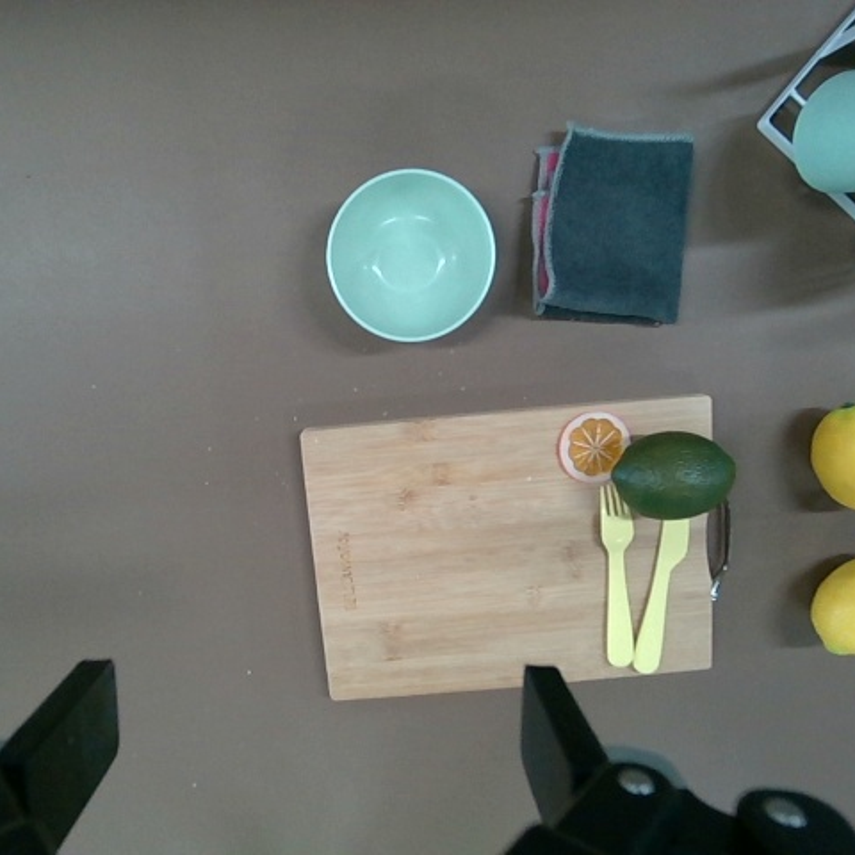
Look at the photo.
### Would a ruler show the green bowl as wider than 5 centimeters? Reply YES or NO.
YES

